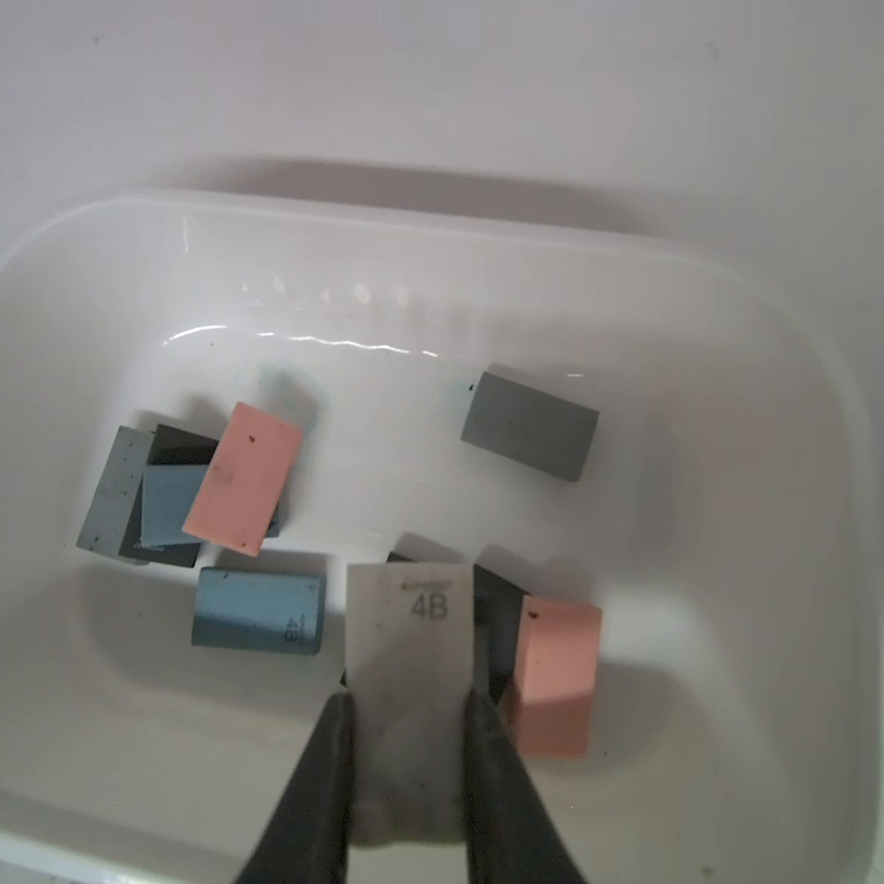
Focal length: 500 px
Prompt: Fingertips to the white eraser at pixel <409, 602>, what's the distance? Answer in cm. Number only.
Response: 2.1

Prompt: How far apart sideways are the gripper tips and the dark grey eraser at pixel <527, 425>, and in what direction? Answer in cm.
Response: right: 4.4

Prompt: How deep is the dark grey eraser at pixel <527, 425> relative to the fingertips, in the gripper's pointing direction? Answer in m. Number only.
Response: 0.103

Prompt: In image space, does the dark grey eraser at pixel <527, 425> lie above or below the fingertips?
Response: above

